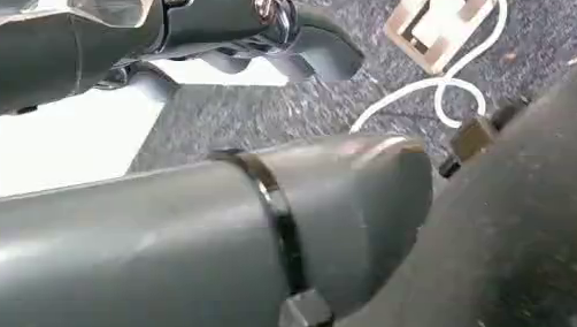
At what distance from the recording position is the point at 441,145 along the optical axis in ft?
2.067

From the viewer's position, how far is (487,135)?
0.195 metres

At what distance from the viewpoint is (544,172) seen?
72 millimetres

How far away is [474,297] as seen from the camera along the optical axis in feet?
0.203

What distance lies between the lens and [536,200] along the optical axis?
0.066 metres

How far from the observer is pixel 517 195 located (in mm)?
73
